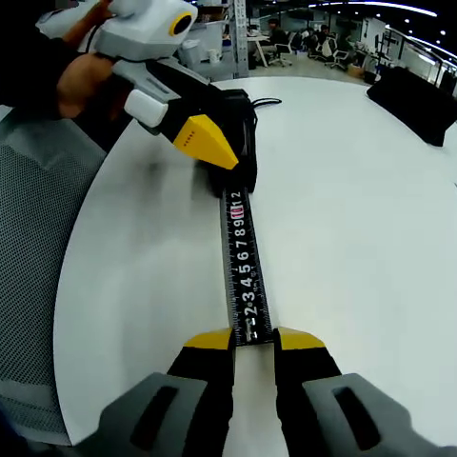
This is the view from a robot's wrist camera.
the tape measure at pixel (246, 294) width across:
2.3 centimeters.
